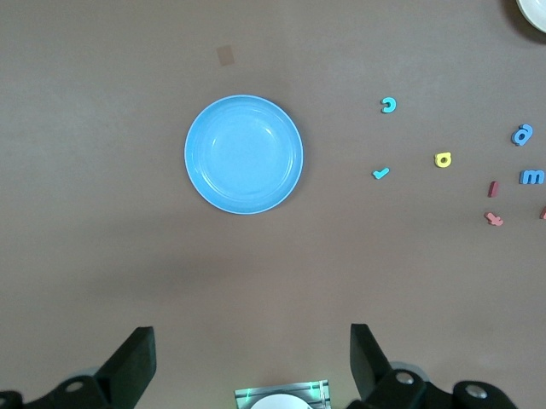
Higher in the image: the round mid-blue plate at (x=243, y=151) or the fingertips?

In the image, the round mid-blue plate at (x=243, y=151) appears higher than the fingertips.

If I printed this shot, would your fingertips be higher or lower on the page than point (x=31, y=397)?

The fingertips are higher in the shot.

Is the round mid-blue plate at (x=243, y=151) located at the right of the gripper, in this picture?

No.

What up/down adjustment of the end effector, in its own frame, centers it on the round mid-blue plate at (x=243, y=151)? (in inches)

Move 4.9 in up.

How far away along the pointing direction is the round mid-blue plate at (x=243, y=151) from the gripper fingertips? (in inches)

Something like 16.4 in.

